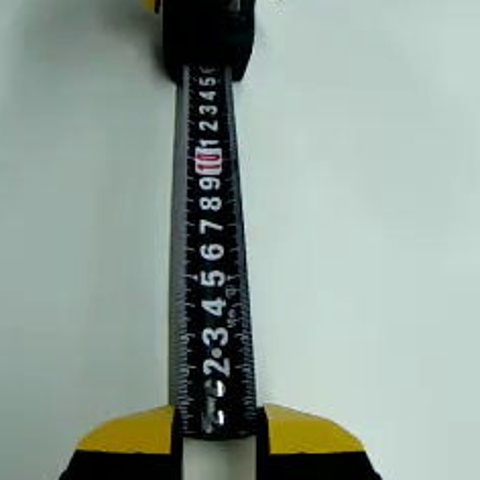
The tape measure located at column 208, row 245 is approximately 0.9 in in width.
